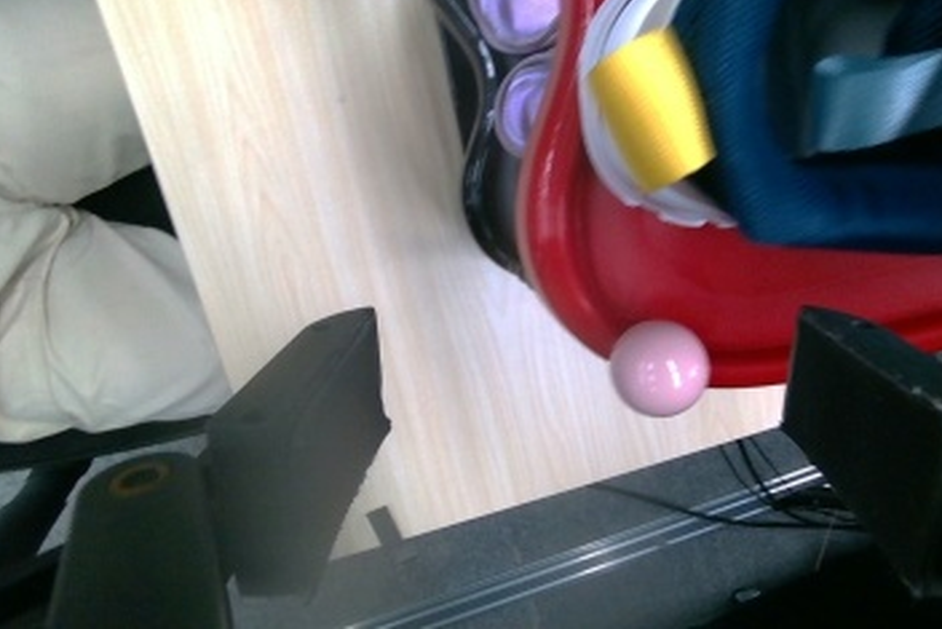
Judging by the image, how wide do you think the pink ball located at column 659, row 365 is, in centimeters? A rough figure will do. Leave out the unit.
3
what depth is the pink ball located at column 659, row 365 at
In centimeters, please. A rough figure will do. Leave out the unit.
18
